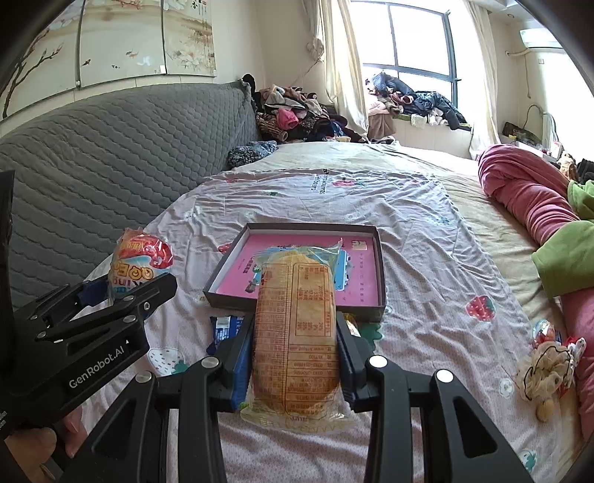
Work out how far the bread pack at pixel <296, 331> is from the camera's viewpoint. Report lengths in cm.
9.7 centimetres.
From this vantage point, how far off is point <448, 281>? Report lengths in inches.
Estimated at 14.3 inches.
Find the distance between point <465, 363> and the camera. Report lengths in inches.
Maybe 8.9 inches.
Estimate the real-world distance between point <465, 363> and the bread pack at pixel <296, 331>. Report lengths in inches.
About 11.5 inches.
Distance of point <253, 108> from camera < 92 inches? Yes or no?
yes
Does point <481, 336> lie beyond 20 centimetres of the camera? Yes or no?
yes
